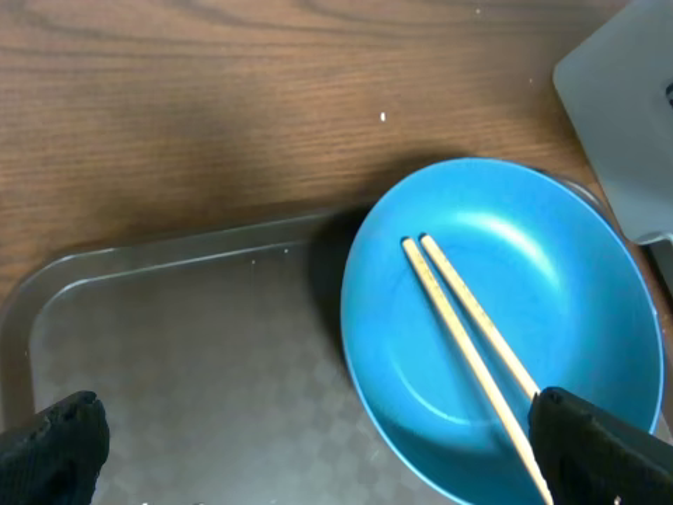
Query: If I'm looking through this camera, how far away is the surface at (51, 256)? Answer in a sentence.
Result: The surface at (51, 256) lies at roughly 25.4 centimetres from the camera.
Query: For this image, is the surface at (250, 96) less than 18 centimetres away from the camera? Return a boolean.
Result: false
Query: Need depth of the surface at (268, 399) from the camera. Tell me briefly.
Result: The surface at (268, 399) is at a depth of 25.9 centimetres.
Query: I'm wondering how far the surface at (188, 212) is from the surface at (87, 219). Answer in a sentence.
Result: The vector from the surface at (87, 219) to the surface at (188, 212) has a length of 5.9 centimetres.
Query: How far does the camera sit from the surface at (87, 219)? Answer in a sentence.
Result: The surface at (87, 219) lies at roughly 26.6 centimetres from the camera.
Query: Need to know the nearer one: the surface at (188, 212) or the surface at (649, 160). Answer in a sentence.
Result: Of the surface at (188, 212) and the surface at (649, 160), the one in front from the camera's view is the surface at (188, 212).
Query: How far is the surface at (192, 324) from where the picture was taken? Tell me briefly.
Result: The depth of the surface at (192, 324) is 26.0 centimetres.
